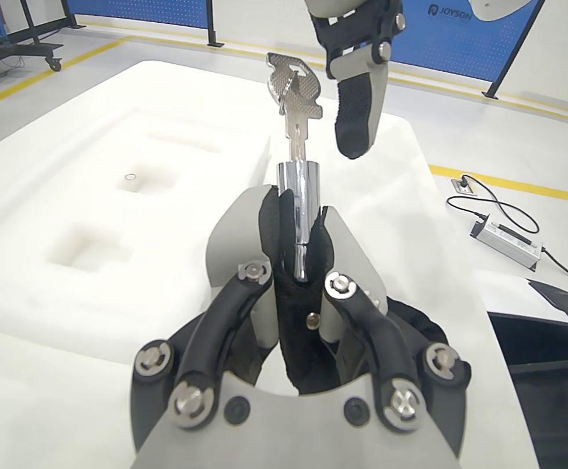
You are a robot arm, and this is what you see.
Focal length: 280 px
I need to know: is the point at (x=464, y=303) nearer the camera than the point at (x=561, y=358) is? yes
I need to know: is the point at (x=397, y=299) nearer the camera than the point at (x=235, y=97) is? yes
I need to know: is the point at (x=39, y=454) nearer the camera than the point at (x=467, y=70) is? yes
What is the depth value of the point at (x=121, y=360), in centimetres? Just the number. 18.7
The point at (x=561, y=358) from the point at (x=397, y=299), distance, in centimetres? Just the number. 57.4
